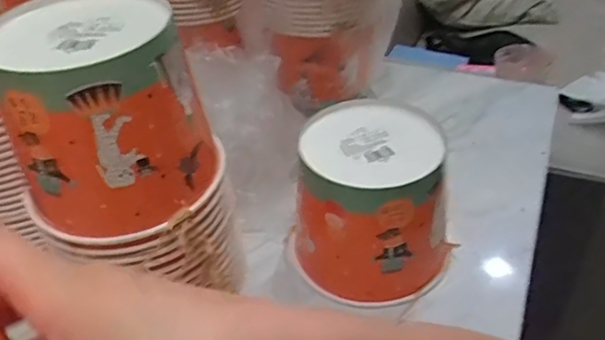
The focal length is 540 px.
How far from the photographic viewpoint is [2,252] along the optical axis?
0.651 feet

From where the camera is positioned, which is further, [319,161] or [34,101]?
[319,161]

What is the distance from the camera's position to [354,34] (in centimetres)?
65.9

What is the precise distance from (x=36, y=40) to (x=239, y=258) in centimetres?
26.0

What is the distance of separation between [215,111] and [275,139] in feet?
0.24

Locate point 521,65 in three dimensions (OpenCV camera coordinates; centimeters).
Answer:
(34.4, -16.4, 85.4)

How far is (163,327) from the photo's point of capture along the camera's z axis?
0.653ft

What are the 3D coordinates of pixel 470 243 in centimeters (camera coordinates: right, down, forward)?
(17.6, 7.7, 56.8)

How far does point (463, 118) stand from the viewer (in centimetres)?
78.2

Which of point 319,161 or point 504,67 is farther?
point 504,67

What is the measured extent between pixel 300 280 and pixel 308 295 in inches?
0.65

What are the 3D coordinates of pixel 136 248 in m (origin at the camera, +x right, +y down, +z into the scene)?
(-0.125, 0.059, 0.408)

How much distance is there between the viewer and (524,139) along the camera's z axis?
0.68 m

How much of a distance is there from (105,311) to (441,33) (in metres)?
1.36

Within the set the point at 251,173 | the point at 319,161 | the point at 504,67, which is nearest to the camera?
the point at 319,161

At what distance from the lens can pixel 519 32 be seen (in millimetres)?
1374

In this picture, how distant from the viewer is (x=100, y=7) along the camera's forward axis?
1.337ft

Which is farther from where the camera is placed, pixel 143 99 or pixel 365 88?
pixel 365 88

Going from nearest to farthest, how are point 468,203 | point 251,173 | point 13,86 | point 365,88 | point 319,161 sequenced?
point 13,86, point 319,161, point 251,173, point 468,203, point 365,88

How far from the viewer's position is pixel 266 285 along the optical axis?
52.8 centimetres

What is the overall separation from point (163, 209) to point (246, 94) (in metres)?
0.22

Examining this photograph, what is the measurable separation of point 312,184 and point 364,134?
83 mm

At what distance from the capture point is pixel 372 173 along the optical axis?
45.2 cm
